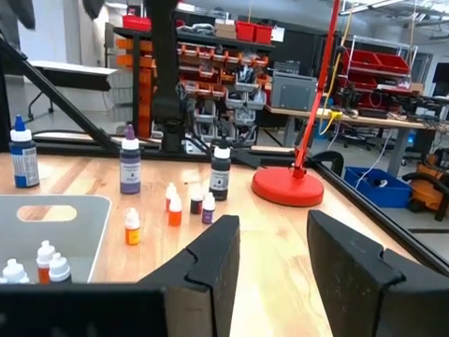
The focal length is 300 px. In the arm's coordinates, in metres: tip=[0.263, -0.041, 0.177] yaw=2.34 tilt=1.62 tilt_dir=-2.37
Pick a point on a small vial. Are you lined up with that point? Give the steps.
Small vial: at (175, 209)
Going straight down, the gripper lands: below the image
Error right in the image ≈ -0.096 m
Error up in the image ≈ 0.306 m
Image right, in the arm's axes = (cos(yaw), sin(yaw)) = (cos(2.34), sin(2.34)) = (-0.696, 0.718)
Image up, in the arm's axes = (-sin(yaw), cos(yaw)) = (-0.718, -0.696)
Move = error right × image right + error up × image up = -0.096 × (-0.696, 0.718) + 0.306 × (-0.718, -0.696) = (-0.153, -0.282) m
Goal = tip + move = (0.263, -0.041) + (-0.153, -0.282) = (0.110, -0.323) m
Distance to move = √((-0.153)² + (-0.282)²) = 0.321 m
Lined up (within 0.02 m)? 0.321 ≥ 0.02, so no
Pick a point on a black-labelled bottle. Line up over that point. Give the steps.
Black-labelled bottle: at (221, 158)
Going straight down, the gripper lands: below the image
Error right in the image ≈ -0.041 m
Error up in the image ≈ 0.405 m
Image right, in the arm's axes = (cos(yaw), sin(yaw)) = (cos(2.34), sin(2.34)) = (-0.696, 0.718)
Image up, in the arm's axes = (-sin(yaw), cos(yaw)) = (-0.718, -0.696)
Move = error right × image right + error up × image up = -0.041 × (-0.696, 0.718) + 0.405 × (-0.718, -0.696) = (-0.262, -0.311) m
Goal = tip + move = (0.263, -0.041) + (-0.262, -0.311) = (0.001, -0.352) m
Distance to move = √((-0.262)² + (-0.311)²) = 0.407 m
Already lined up (within 0.02 m)? 0.407 ≥ 0.02, so no
